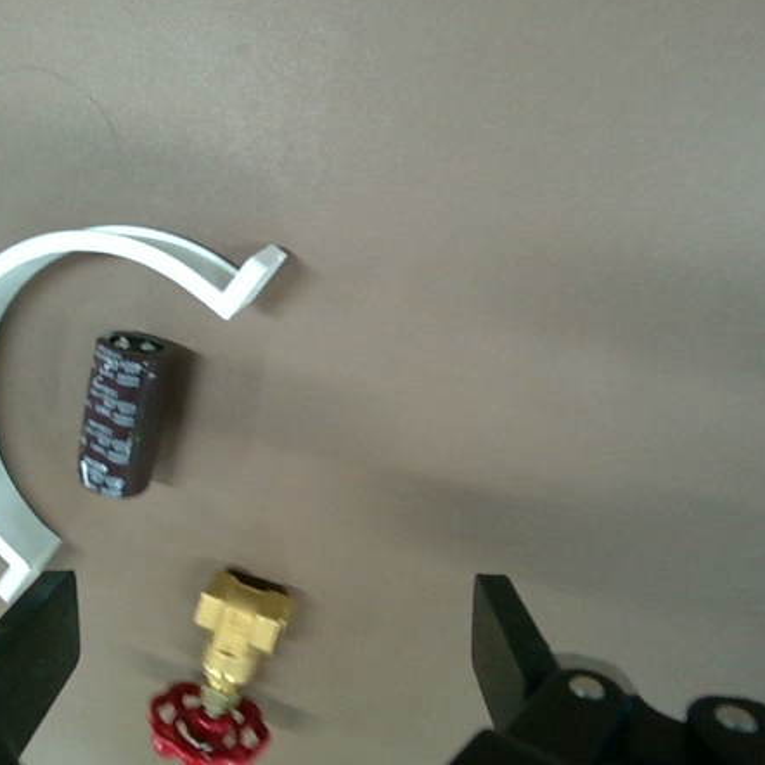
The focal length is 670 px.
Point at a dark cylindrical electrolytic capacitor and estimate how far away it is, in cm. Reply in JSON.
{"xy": [132, 366], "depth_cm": 24.7}
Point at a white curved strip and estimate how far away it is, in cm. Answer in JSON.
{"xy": [225, 288], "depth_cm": 23.8}
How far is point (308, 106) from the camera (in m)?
0.237
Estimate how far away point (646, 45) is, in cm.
20.7
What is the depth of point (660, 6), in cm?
20.4
